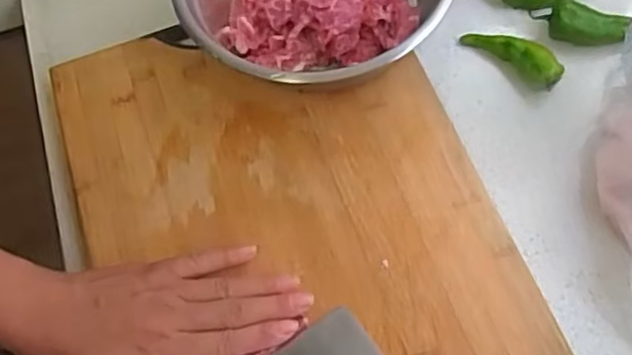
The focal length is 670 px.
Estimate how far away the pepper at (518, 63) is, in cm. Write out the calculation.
Edge pixels: (467, 33), (553, 87)
True span ≈ 8.4 cm
Apparent span = √((553 − 467)² + (87 − 33)²) = 102 px
Depth = focal length × true span / apparent span = 670 × 8.4 / 102 = 55.2 cm
